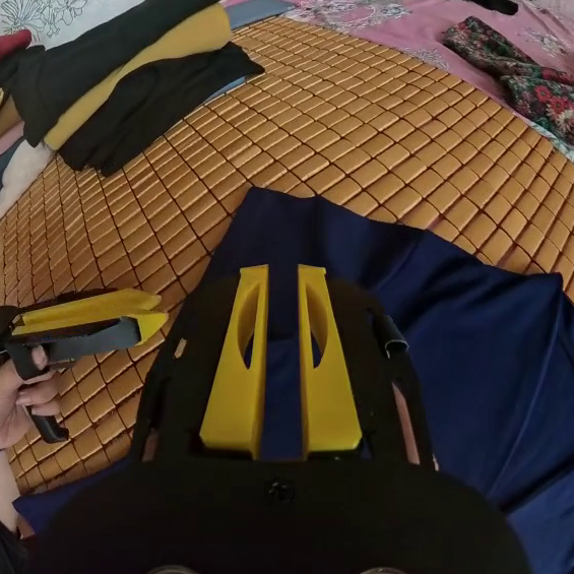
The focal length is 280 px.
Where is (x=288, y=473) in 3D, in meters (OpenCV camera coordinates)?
(0.000, 0.037, 0.049)

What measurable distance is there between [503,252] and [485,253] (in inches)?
0.82

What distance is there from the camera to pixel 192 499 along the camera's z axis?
0.044 metres

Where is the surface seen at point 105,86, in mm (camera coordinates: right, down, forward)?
(-230, -248, 259)

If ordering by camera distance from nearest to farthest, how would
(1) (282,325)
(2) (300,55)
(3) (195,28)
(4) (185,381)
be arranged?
1. (4) (185,381)
2. (1) (282,325)
3. (3) (195,28)
4. (2) (300,55)

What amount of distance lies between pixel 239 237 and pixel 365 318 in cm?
19.5

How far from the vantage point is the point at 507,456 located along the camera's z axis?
158 millimetres

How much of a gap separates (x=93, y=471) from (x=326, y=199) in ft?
1.139

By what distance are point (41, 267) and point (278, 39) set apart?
56.8 centimetres

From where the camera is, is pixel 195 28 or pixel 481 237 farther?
pixel 195 28

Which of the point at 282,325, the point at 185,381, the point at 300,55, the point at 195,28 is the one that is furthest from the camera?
the point at 300,55

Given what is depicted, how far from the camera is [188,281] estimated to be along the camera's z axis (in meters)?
0.258

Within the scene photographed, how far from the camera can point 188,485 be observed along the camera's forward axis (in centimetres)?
4.6

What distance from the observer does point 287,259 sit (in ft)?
0.806

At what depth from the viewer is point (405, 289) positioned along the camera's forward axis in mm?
214

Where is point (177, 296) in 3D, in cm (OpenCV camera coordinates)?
(-10.3, 0.9, 25.5)

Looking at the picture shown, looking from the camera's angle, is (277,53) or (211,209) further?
(277,53)

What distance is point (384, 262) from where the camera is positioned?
0.727 ft

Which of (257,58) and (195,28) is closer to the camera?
(195,28)

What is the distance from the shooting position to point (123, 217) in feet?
1.004

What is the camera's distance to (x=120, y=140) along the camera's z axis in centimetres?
31.6

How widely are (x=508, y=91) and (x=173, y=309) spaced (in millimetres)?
512

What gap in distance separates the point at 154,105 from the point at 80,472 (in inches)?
17.19
